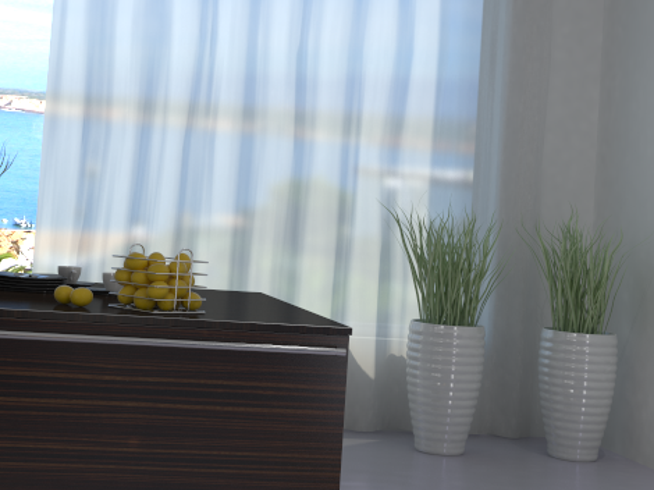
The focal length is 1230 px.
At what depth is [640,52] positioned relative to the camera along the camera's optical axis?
22.2ft

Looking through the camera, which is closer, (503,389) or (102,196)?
(102,196)

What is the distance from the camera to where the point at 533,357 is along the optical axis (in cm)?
712

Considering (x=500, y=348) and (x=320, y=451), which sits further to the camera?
(x=500, y=348)

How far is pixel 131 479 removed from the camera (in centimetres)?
317

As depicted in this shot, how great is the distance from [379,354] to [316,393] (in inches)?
141

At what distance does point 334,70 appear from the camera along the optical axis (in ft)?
22.2

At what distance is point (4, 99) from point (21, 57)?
0.80 feet

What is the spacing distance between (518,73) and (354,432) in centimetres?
221

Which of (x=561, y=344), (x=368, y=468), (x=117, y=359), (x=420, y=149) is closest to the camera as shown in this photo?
(x=117, y=359)

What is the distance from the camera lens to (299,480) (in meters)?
3.27

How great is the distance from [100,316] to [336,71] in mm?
3842

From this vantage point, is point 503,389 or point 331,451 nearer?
point 331,451

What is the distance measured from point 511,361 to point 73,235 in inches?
99.6

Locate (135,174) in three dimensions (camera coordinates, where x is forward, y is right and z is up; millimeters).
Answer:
(6497, -1015, 371)

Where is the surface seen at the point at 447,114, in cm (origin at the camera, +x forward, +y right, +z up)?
(694, 67, 73)

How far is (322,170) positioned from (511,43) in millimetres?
1337

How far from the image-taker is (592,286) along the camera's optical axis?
21.3 ft

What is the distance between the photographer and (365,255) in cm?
684

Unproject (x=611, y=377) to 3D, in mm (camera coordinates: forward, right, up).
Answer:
(6484, 1444, -668)

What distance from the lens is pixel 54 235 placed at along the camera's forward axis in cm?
644

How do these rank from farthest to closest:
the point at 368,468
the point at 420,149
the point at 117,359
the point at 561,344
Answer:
the point at 420,149 > the point at 561,344 > the point at 368,468 > the point at 117,359

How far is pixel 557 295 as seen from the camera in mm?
6529
